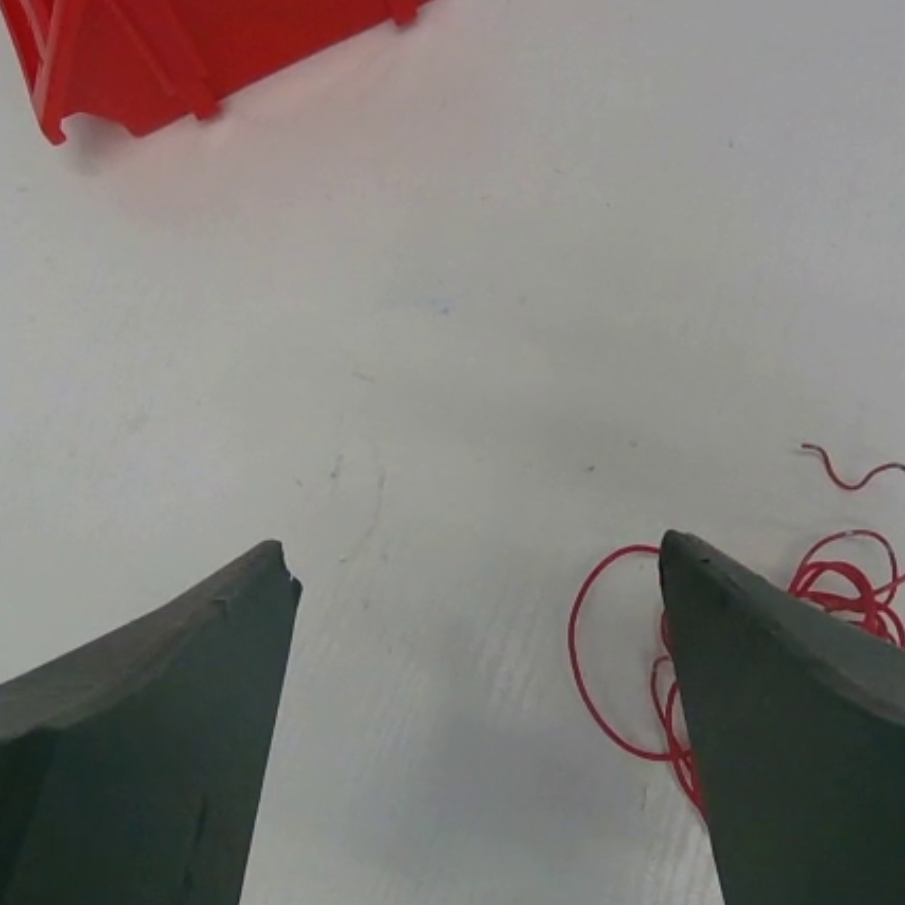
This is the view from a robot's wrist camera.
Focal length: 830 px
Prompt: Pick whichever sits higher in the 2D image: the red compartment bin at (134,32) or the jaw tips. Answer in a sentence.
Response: In the 2D image, the red compartment bin at (134,32) appears higher than the jaw tips.

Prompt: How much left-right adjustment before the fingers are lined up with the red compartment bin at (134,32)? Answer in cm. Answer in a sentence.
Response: The left-right offset of the red compartment bin at (134,32) with respect to the end effector is 11.8 centimetres to the left.

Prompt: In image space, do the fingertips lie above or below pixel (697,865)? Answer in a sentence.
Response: In the 2D image, the fingertips are above pixel (697,865).

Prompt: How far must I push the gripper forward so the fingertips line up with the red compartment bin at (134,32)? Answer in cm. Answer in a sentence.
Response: The remaining forward travel before the fingers are even with the red compartment bin at (134,32) is 20.9 centimetres.

